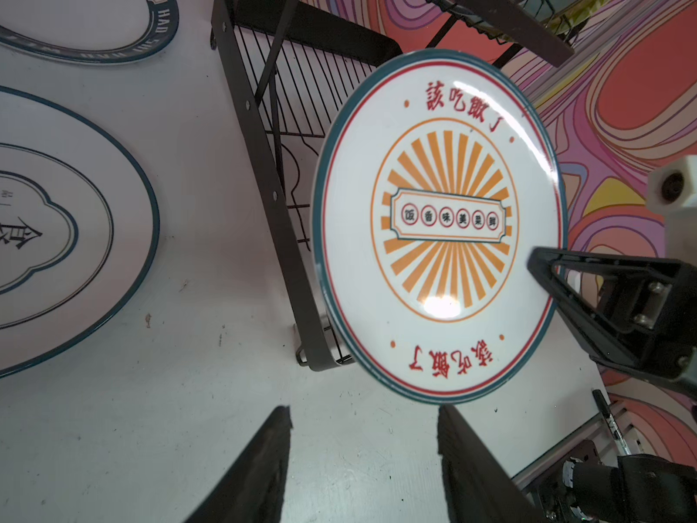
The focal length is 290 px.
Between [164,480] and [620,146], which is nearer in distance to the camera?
[164,480]

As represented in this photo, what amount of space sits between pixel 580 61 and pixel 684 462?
834mm

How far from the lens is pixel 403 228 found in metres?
0.157

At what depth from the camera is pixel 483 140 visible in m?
0.177

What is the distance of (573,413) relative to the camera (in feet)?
1.635

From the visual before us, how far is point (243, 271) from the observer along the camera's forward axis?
0.297m

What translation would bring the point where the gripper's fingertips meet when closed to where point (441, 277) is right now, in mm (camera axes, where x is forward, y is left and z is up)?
(73, -50, 41)

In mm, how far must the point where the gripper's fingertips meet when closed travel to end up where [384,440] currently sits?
254

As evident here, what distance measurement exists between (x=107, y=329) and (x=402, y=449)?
0.962 ft

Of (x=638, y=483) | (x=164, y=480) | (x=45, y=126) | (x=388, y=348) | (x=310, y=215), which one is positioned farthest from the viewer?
(x=638, y=483)

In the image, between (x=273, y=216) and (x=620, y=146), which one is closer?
(x=273, y=216)

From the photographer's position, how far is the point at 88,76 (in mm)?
287

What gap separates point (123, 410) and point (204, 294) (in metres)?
0.094

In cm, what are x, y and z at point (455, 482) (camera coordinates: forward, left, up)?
(7.8, -2.9, -5.6)

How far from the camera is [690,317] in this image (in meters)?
0.159

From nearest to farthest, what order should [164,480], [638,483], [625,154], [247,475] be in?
[247,475] → [164,480] → [638,483] → [625,154]

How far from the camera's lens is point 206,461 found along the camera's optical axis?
0.775ft

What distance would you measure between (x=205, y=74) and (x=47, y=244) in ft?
0.770

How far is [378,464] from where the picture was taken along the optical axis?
30.1 centimetres

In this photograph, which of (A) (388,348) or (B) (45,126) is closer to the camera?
(A) (388,348)

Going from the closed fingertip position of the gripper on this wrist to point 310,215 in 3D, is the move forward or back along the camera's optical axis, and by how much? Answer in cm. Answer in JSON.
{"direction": "forward", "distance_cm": 3.3}

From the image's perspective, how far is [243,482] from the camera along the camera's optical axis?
65 mm

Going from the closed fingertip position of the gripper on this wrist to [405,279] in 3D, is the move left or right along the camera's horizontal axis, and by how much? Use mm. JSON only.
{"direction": "right", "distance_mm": 27}

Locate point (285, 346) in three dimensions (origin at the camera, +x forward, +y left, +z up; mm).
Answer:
(293, 61, -78)

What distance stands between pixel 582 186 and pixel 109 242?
886mm

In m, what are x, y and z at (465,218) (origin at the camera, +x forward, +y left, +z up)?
(0.174, -0.071, 0.025)

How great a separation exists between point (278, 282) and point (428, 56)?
23.2cm
